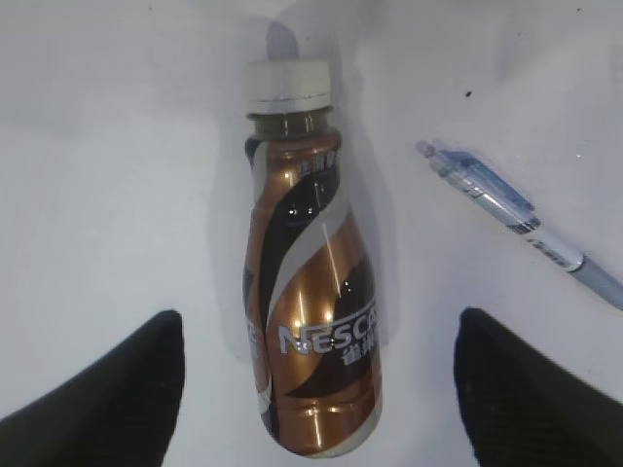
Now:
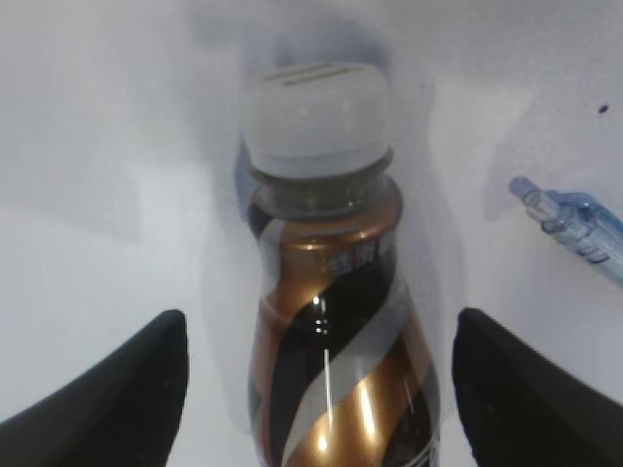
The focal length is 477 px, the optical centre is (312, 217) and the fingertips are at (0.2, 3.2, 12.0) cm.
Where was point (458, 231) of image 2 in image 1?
[385, 180]
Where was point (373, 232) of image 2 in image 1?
[322, 150]
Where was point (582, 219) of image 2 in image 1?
[463, 166]
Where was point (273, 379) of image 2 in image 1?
[261, 257]
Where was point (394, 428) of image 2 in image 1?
[342, 283]
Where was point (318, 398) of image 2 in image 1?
[291, 263]
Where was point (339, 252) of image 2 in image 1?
[302, 159]
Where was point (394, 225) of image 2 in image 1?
[336, 149]
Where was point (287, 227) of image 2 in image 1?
[270, 145]
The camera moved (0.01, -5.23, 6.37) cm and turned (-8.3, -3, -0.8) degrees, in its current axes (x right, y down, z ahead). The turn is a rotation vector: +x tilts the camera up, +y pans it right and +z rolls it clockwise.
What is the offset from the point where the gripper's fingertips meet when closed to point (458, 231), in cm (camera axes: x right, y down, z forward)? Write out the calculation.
In image 1: (385, 180)
Lens distortion: small
With the camera's turn undone = (385, 180) rotated by (8.3, 3, 0.8) degrees = (414, 110)
Disparity in y = 110 − 231 = -121 px
Pixels from centre = 110 − 217 = -107 px
Depth = (focal length × move down − pixels from centre × move ahead) ÷ disparity = (477 × (-5.23) − (-107) × 6.37) ÷ (-121) = (-2494.71 − (-681.59)) ÷ (-121) = -1813.12 ÷ (-121) = 15.0 cm
Right of the camera = (x − centre x) × depth ÷ focal length = (458 − 312) × 15.0 ÷ 477 = 4.6 cm
Down from the camera = (y − centre y) × depth ÷ focal length = (231 − 217) × 15.0 ÷ 477 = 0.4 cm
Offset = (right, down, depth) − fingertips = (4.6, 0.4, 15.0) − (0.2, 3.2, 12.0) = (4.4, -2.8, 3.0) cm
Would closing now pinch that exact spot? no
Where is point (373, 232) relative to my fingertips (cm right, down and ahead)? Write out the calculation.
In image 1: (322, 150)
Lens distortion: small
With the camera's turn undone = (322, 150) rotated by (8.3, 3, 0.8) degrees = (349, 78)
Disparity in y = 78 − 232 = -154 px
Pixels from centre = 78 − 217 = -139 px
Depth = (focal length × move down − pixels from centre × move ahead) ÷ disparity = (477 × (-5.23) − (-139) × 6.37) ÷ (-154) = (-2494.71 − (-885.43)) ÷ (-154) = -1609.28 ÷ (-154) = 10.4 cm
Right of the camera = (x − centre x) × depth ÷ focal length = (373 − 312) × 10.4 ÷ 477 = 1.3 cm
Down from the camera = (y − centre y) × depth ÷ focal length = (232 − 217) × 10.4 ÷ 477 = 0.3 cm
Offset = (right, down, depth) − fingertips = (1.3, 0.3, 10.4) − (0.2, 3.2, 12.0) = (1.1, -2.9, -1.6) cm
Would closing now pinch that exact spot? no
